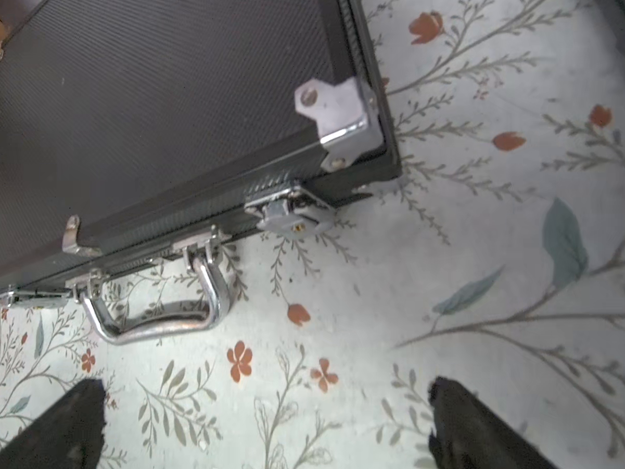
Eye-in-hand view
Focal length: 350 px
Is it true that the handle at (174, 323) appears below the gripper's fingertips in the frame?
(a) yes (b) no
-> (b) no
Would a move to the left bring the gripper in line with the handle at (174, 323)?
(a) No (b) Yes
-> (b) Yes
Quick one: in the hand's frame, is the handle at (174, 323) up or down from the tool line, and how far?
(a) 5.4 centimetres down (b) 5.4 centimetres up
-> (a) 5.4 centimetres down
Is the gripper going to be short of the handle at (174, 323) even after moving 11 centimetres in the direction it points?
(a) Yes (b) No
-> (b) No
